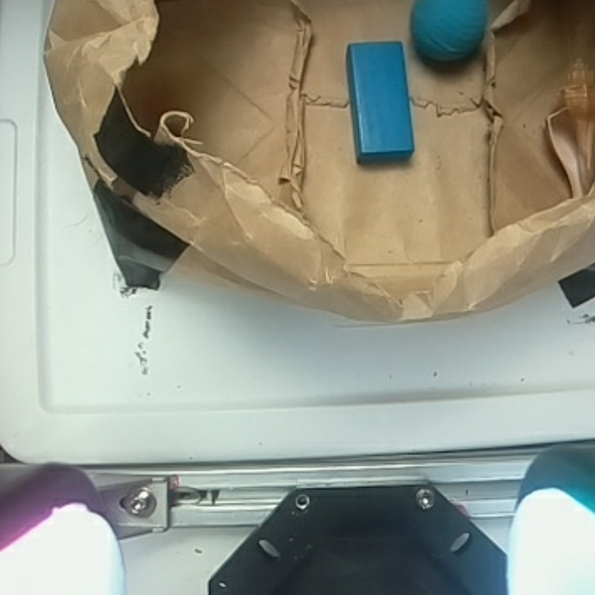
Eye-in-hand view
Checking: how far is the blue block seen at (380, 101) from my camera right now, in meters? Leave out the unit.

0.290

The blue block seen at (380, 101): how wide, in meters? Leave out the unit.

0.031

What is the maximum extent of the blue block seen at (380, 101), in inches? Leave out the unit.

2.6

